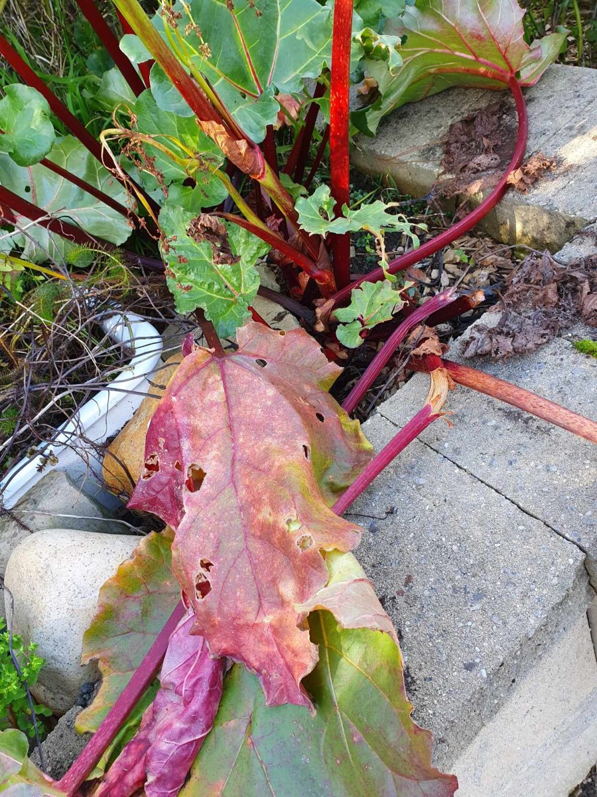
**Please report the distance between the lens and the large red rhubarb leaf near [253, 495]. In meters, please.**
Maybe 0.802 m.

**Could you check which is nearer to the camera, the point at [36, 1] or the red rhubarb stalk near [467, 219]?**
the red rhubarb stalk near [467, 219]

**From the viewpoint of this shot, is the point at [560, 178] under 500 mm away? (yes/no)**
no

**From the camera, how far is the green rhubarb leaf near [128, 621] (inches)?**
It's about 33.8 in away.

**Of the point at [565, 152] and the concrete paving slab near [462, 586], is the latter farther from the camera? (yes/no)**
no

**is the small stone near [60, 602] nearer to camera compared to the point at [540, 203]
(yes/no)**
yes

